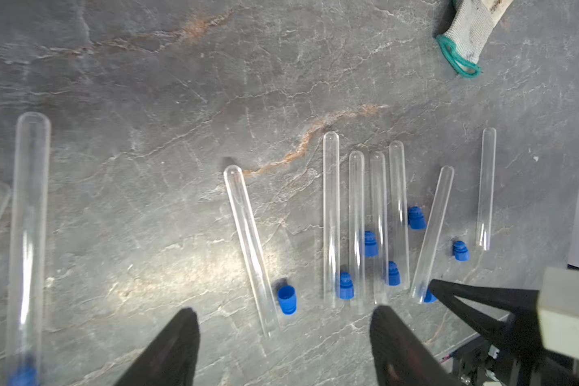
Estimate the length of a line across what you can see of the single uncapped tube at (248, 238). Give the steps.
Physical size ≈ 14.2 cm
Opposite edges: (230, 165), (273, 333)
Apparent size = √((273 - 230)² + (333 - 165)²) = 173 px
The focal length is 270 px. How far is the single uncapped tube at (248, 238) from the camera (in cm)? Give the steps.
Distance from the camera = focal length × physical size / apparent size = 270 × 14.2 / 173 = 22.2 cm
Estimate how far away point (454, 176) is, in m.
0.327
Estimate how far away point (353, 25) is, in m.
0.236
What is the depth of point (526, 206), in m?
0.418
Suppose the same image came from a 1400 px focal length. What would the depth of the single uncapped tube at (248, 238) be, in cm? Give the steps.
Distance from the camera = focal length × physical size / apparent size = 1400 × 14.2 / 173 = 114.9 cm
